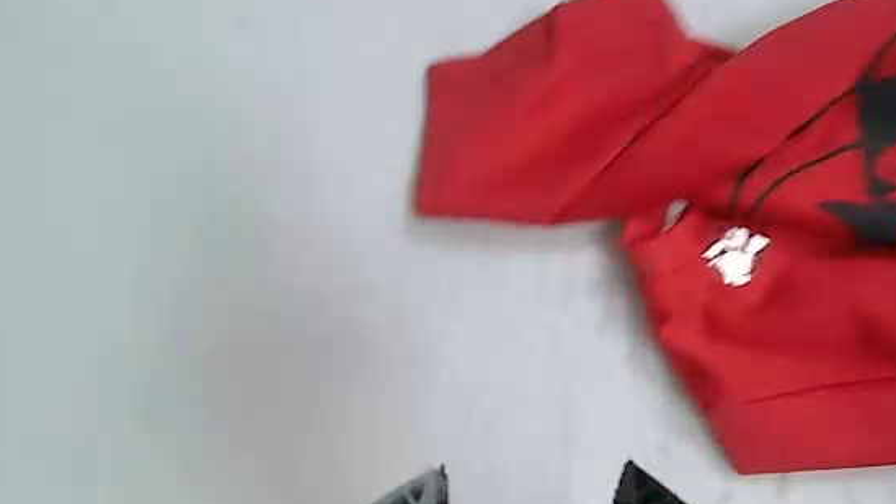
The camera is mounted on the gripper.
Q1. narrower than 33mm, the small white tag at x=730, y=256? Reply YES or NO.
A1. YES

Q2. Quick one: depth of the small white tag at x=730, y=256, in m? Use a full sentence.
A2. The small white tag at x=730, y=256 has a depth from the camera of 0.272m.

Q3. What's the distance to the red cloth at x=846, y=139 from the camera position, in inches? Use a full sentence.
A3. Along the camera's viewing axis, the red cloth at x=846, y=139 is 10.2in out.

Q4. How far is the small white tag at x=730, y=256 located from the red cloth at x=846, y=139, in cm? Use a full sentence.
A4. A string stretched from the small white tag at x=730, y=256 to the red cloth at x=846, y=139 would measure 5.5cm.

